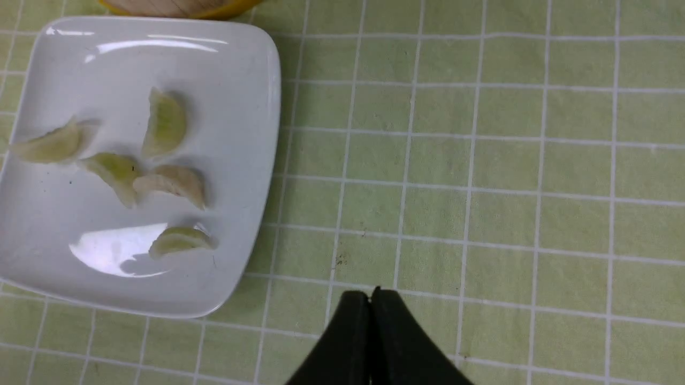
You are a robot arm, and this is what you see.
What depth would a depth sensor at the camera report for the plate @ (229, 69)? In mm, please. 400
The surface at (319, 238) is how far from the plate @ (229, 69)? In mm, please. 160
How far is the surface at (319, 238) from me, looking through this camera? In mm, please. 369
